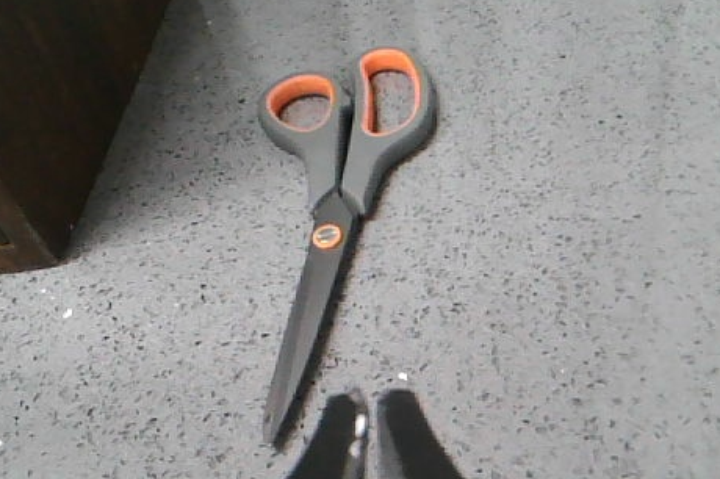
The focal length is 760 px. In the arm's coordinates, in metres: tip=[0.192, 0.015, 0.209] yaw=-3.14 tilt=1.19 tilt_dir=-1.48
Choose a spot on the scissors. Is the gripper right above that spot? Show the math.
Scissors: at (334, 193)
Spot straight below the gripper: below the picture
Offset right in the picture: about -0.031 m
Offset up in the picture: about 0.164 m
Picture right, in the arm's axes = (cos(yaw), sin(yaw)) = (cos(-3.14), sin(-3.14)) = (-1.000, -0.002)
Picture up, in the arm's axes = (-sin(yaw), cos(yaw)) = (0.002, -1.000)
Move = offset right * picture right + offset up * picture up = -0.031 * (-1.000, -0.002) + 0.164 * (0.002, -1.000) = (0.031, -0.164) m
Goal = tip + move = (0.192, 0.015) + (0.031, -0.164) = (0.223, -0.149) m
Distance to move = sqrt(0.031^2 + (-0.164)^2) = 0.167 m
Lined up (within 0.02 m)? 0.167 >= 0.02, so no
